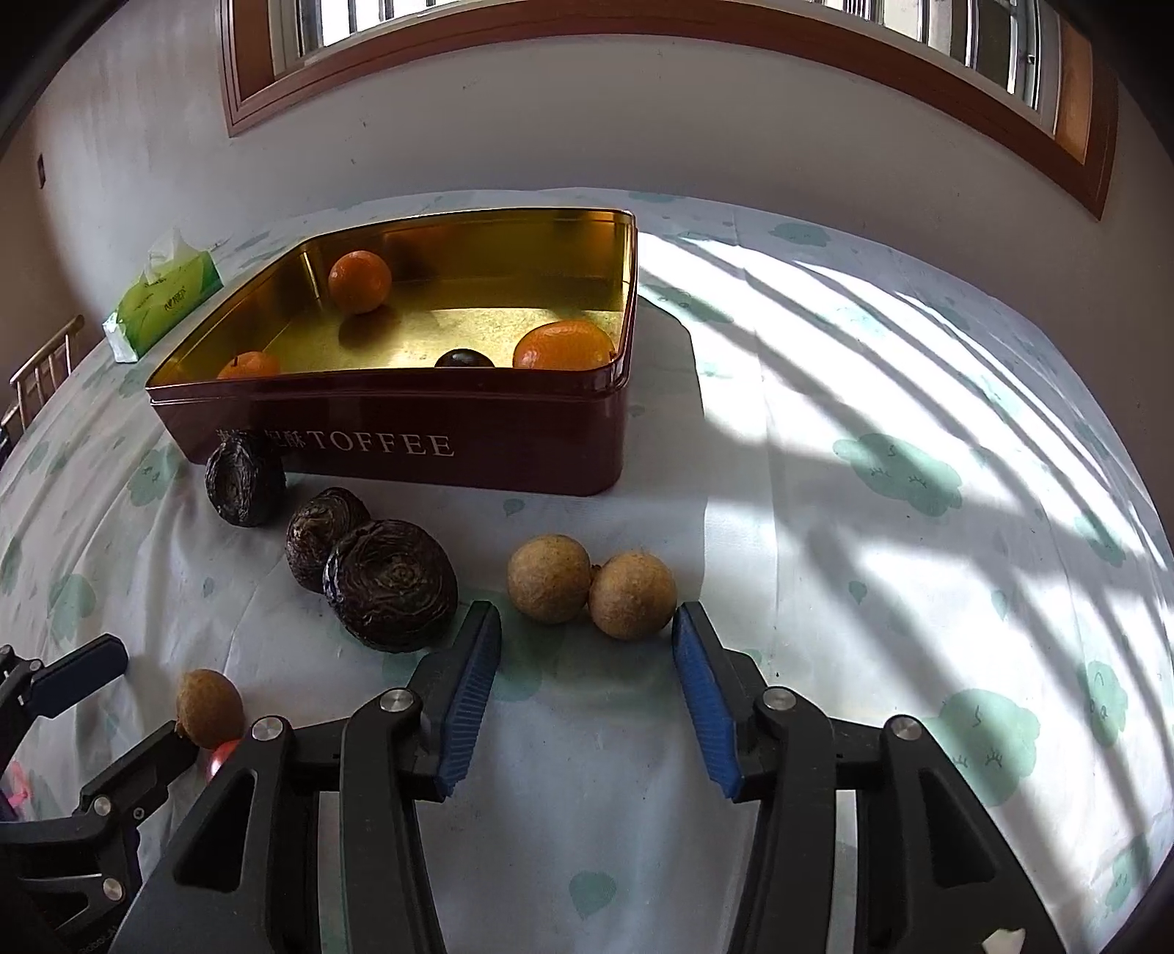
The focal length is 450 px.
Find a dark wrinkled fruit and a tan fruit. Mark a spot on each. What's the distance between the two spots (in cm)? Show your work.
Dark wrinkled fruit: at (389, 581), depth ≈ 11.2 cm
Tan fruit: at (633, 591), depth ≈ 11.2 cm
Offset across the image ≈ 6.5 cm
Depth offset = 11.2 - 11.2 = 0.0 cm
Total distance = √(offset across the image² + depth offset²) = √(6.5² + 0.0²) = 6.5 cm
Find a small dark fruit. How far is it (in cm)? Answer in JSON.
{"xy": [246, 475], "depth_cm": 13.2}
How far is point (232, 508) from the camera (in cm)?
13.6
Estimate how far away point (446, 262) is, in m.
0.26
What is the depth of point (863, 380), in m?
0.20
